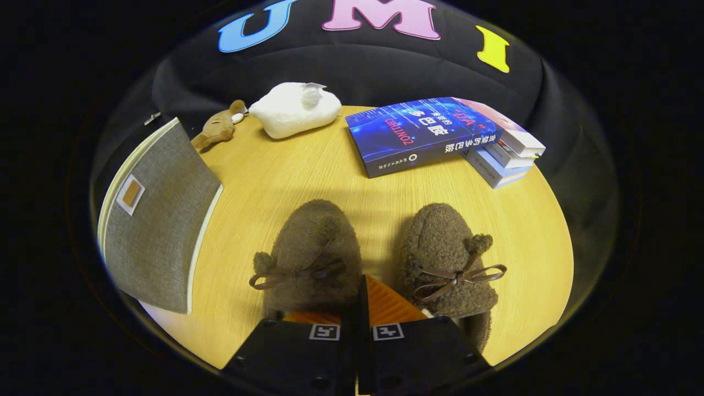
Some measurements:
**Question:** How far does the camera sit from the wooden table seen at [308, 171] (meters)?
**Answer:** Approximately 0.281 m.

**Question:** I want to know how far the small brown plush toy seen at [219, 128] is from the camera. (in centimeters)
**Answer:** Approximately 33.6 cm.

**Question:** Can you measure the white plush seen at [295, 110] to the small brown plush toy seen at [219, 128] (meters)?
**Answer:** Approximately 0.258 m.

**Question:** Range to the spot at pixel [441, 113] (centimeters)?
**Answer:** Approximately 26.5 cm.

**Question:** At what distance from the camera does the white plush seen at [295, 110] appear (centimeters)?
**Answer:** Approximately 28.4 cm.

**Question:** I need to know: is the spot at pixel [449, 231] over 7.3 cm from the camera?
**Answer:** Yes.

